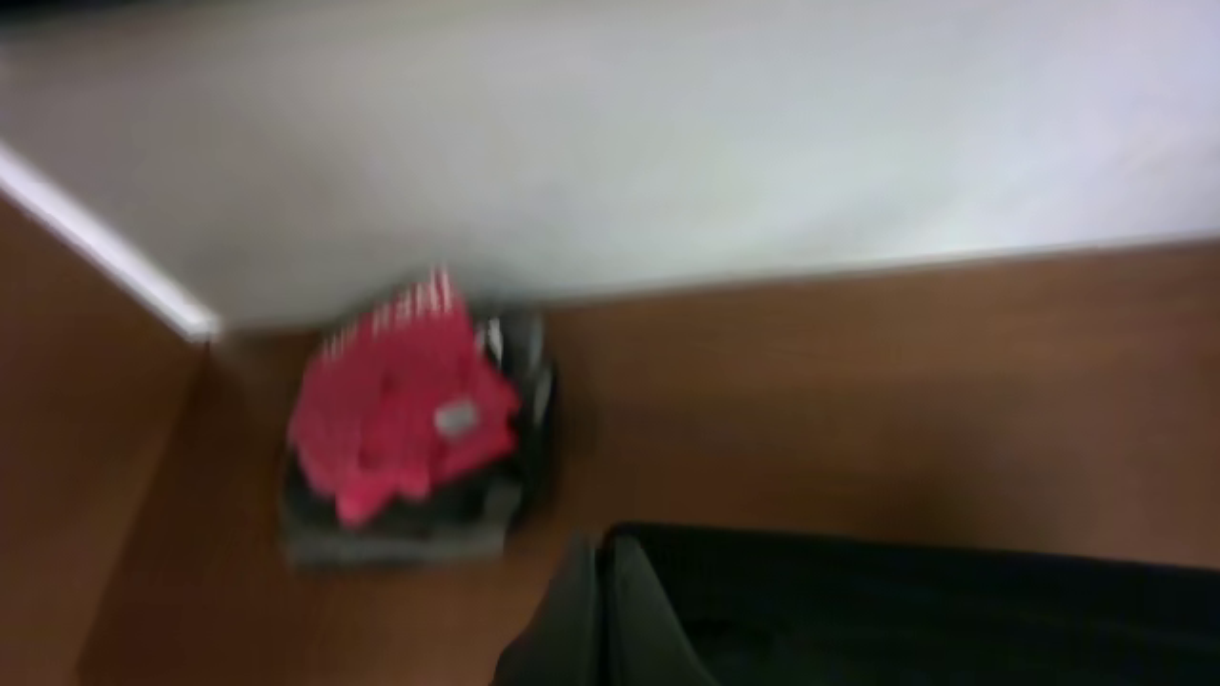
1. how wide would u say the red garment at (401, 370) is
Measure in centimeters. Reply in plain English.
About 19.1 cm.
2. Tell me how far into the scene the red garment at (401, 370) sits, measured from the camera. Measure in centimeters. Reply in plain English.
The camera is 58.4 cm from the red garment at (401, 370).
